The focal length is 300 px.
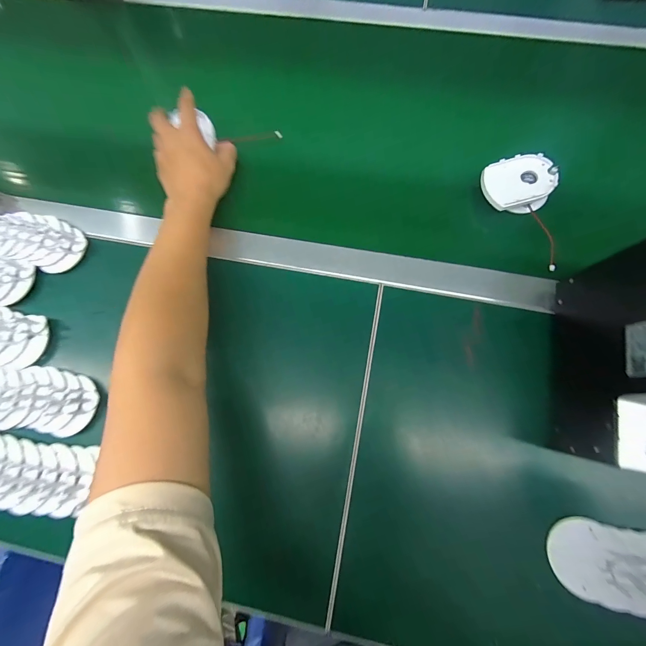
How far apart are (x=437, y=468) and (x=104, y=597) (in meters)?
0.563

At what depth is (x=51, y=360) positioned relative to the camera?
351 mm

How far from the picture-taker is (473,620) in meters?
0.519

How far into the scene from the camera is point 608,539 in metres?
0.280

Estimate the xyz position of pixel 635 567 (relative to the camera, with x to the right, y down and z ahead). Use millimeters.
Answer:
(270, 211, 263)

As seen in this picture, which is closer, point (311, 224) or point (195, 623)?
point (195, 623)

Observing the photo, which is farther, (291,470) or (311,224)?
(311,224)

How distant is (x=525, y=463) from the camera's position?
1.634 feet

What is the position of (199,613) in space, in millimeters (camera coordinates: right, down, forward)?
(-62, 145, 152)

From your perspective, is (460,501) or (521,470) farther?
(460,501)

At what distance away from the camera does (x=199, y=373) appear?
0.260 metres

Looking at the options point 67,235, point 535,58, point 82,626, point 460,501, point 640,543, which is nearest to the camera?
point 82,626

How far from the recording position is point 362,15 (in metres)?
0.527

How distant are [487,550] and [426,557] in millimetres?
109

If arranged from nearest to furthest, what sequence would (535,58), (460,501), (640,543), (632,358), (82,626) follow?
(82,626)
(632,358)
(640,543)
(535,58)
(460,501)

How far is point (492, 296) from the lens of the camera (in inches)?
14.03

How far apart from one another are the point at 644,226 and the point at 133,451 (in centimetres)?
58.8

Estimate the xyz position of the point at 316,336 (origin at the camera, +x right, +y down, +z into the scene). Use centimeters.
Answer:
(-0.9, 2.0, 44.4)

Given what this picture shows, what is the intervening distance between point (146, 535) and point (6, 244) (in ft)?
1.430

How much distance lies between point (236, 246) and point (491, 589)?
0.695m

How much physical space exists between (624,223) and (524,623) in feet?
2.054

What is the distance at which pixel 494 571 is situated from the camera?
0.527m

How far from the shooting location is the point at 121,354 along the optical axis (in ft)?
0.739
